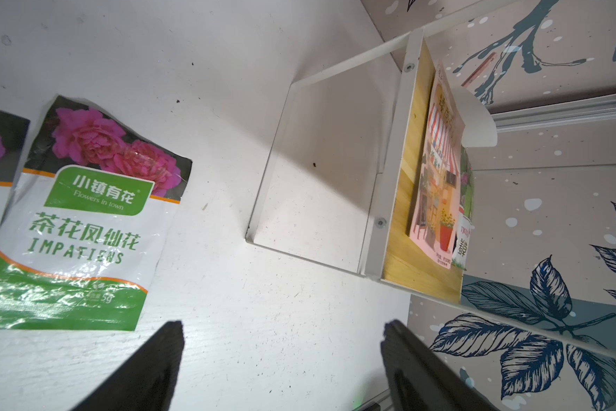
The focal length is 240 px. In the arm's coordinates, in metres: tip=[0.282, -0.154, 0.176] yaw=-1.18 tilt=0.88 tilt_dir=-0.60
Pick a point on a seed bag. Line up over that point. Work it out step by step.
Seed bag: at (76, 254)
Where the gripper would land: (154, 253)
Error right in the image ≈ -0.053 m
Error up in the image ≈ 0.009 m
Image right, in the arm's axes = (cos(yaw), sin(yaw)) = (cos(-1.18), sin(-1.18)) = (0.381, -0.925)
Image up, in the arm's axes = (-sin(yaw), cos(yaw)) = (0.925, 0.381)
Move = error right × image right + error up × image up = -0.053 × (0.381, -0.925) + 0.009 × (0.925, 0.381) = (-0.012, 0.052) m
Target = tip + move = (0.282, -0.154) + (-0.012, 0.052) = (0.270, -0.102) m
Distance to move = √((-0.012)² + 0.052²) = 0.053 m
Lined up already (within 0.02 m)? 0.053 ≥ 0.02, so no
